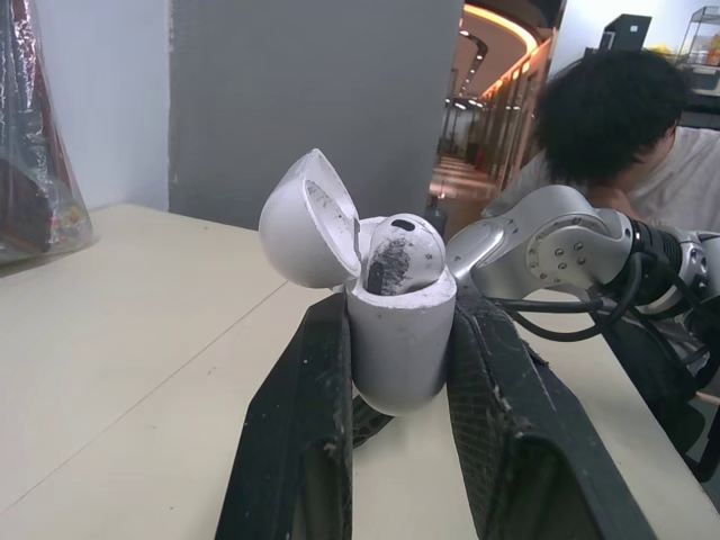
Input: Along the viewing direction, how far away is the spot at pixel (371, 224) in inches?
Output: About 3.4 in.
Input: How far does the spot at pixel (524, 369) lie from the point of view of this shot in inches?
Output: About 2.6 in.
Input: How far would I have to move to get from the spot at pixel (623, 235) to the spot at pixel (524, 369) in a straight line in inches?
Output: About 9.6 in.
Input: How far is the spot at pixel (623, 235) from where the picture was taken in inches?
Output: About 10.5 in.
